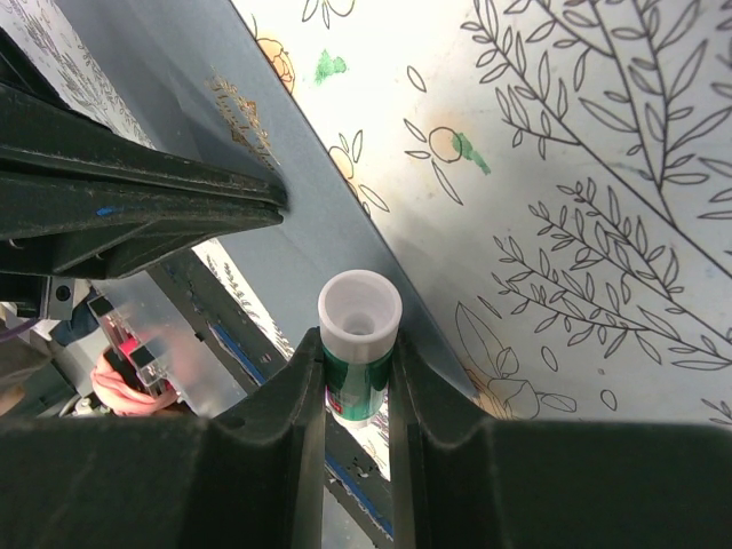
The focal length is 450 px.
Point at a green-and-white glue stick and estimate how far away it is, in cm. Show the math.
Position in the image: (359, 303)
Edges: (325, 348), (391, 348)
Size in pixels = 391 − 325 = 66 px
True size ≈ 1.6 cm
Distance = focal length × true size ÷ size in pixels = 450 × 1.6 ÷ 66 = 10.9 cm
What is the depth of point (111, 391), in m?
0.853
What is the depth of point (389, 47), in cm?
9.3
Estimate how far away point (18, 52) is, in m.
0.287
